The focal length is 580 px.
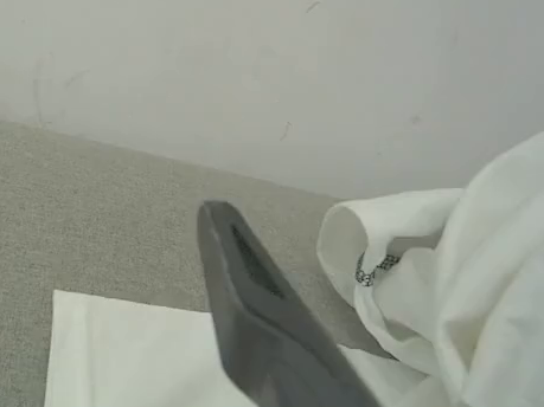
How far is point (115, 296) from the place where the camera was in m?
0.287

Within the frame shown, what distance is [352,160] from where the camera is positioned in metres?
0.690

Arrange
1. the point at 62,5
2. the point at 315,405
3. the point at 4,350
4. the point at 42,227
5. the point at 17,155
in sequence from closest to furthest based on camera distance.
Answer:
the point at 315,405 → the point at 4,350 → the point at 42,227 → the point at 17,155 → the point at 62,5

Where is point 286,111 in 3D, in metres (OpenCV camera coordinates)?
(0.013, -0.095, 0.637)

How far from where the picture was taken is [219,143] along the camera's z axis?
2.102 feet

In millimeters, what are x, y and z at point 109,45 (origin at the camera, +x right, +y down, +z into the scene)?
(-155, -153, 548)

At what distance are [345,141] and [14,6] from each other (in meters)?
0.376

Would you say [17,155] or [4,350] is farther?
[17,155]

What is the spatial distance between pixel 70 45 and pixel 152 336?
0.369m

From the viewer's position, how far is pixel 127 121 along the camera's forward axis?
600 millimetres

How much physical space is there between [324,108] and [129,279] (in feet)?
1.278

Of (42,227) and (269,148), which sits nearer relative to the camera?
(42,227)

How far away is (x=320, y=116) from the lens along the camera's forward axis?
650mm

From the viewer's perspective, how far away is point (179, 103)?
1.977 ft

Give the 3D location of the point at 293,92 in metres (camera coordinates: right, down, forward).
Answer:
(0.021, -0.113, 0.625)

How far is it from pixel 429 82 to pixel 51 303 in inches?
19.65

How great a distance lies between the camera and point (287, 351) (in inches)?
3.13

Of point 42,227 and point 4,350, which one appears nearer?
point 4,350

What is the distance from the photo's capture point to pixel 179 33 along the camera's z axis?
22.00 inches

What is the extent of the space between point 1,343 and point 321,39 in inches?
17.94

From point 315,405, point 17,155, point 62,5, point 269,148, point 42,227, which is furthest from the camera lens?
point 269,148

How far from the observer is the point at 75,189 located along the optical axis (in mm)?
360

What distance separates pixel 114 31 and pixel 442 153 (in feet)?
1.262
